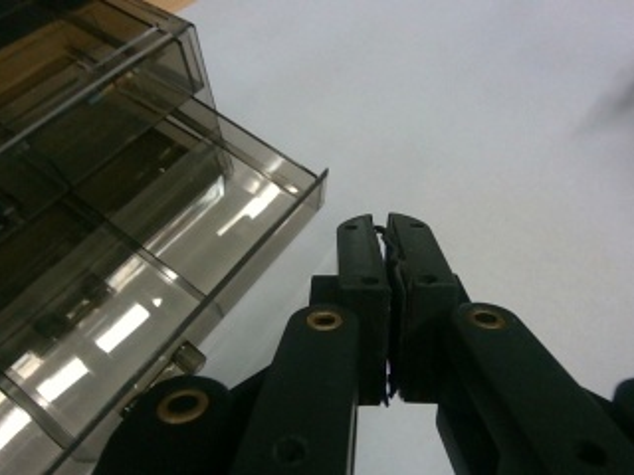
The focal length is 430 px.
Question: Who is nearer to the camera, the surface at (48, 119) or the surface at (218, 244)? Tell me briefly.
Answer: The surface at (48, 119) is closest.

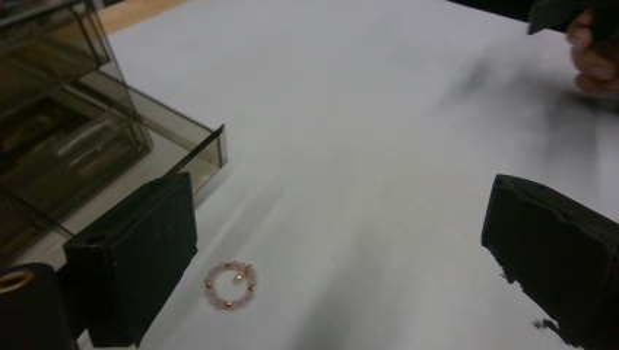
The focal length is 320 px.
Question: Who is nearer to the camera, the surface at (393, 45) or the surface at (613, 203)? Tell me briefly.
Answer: The surface at (613, 203) is closest.

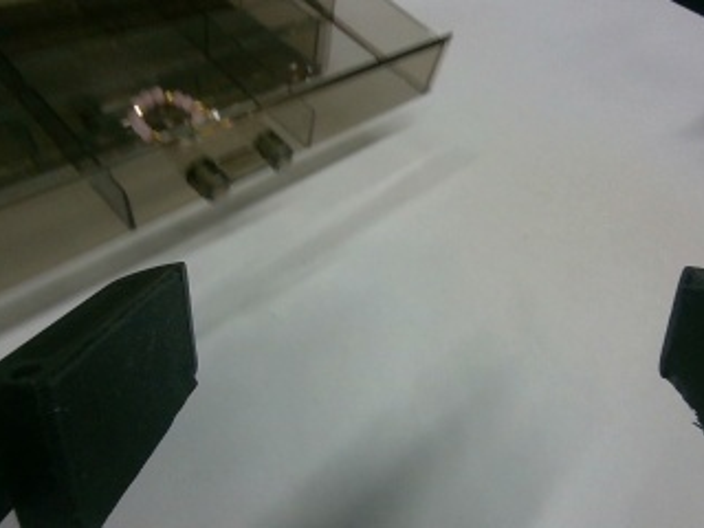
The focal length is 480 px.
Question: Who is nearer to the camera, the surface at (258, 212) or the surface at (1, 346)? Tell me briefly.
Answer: The surface at (1, 346) is closest.

